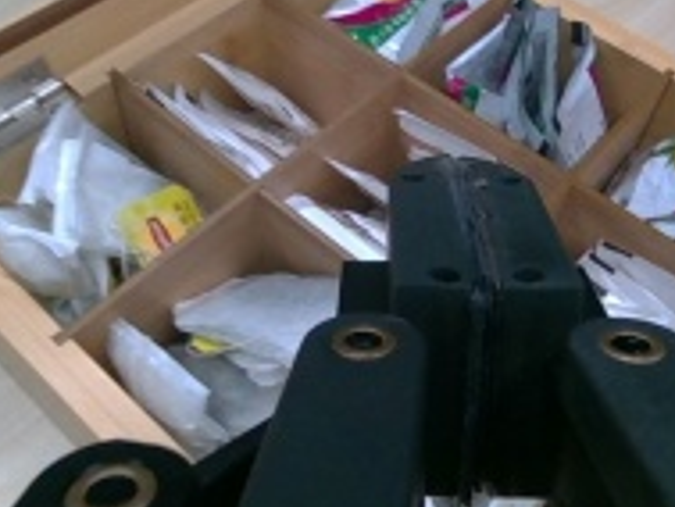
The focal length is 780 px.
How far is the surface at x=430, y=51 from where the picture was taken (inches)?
10.6in.
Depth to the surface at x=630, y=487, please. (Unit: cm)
6.2cm.
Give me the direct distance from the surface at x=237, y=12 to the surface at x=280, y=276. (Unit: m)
0.110m.
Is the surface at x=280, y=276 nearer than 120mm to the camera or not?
No.
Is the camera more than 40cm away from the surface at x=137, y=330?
No.
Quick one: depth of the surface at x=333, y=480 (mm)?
58mm.
